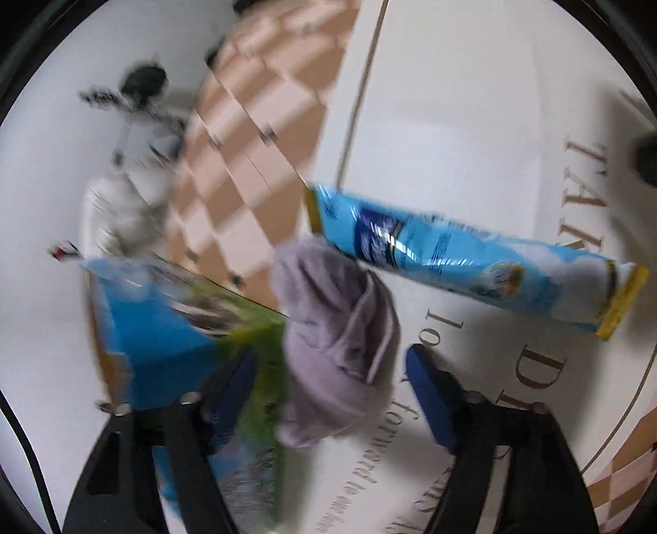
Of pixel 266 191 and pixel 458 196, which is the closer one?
pixel 458 196

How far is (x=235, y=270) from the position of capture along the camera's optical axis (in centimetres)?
18.5

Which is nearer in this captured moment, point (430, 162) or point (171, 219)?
point (430, 162)

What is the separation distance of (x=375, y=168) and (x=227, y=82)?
0.220m

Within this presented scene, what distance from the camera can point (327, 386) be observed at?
0.116 meters

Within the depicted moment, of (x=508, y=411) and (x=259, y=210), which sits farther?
(x=259, y=210)

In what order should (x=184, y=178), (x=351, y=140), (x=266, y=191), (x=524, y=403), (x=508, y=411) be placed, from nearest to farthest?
(x=508, y=411) → (x=524, y=403) → (x=351, y=140) → (x=266, y=191) → (x=184, y=178)

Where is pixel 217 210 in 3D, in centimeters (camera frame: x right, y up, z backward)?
(-9.8, 5.8, -19.7)

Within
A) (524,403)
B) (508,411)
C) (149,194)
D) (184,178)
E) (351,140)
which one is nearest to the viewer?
(508,411)

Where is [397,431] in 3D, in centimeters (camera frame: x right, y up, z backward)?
(3.8, -8.8, -12.1)

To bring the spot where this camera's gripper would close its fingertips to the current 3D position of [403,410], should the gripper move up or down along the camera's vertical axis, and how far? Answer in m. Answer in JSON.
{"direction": "down", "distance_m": 0.038}

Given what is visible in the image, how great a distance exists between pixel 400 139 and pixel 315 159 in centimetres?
5.2

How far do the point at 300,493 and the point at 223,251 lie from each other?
0.764 ft

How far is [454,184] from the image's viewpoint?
98 millimetres

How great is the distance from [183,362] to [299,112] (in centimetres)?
16.4

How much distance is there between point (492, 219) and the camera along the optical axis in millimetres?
90

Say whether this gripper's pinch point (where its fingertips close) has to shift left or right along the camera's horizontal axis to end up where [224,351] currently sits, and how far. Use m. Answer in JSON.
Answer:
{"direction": "left", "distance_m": 0.052}

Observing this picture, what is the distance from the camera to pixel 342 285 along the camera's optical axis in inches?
4.60

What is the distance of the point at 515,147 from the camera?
79mm

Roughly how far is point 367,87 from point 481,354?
15.5 centimetres

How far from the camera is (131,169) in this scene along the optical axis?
57.6cm

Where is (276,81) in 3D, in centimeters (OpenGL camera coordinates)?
(-4.4, 15.8, -15.3)

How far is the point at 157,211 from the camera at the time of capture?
0.692 m

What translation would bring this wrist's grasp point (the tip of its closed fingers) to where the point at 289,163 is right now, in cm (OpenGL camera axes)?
(-2.6, 10.9, -1.9)

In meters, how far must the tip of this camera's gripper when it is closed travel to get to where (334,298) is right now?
0.030

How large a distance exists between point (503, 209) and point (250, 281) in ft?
0.533

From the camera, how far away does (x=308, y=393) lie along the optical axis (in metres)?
0.119
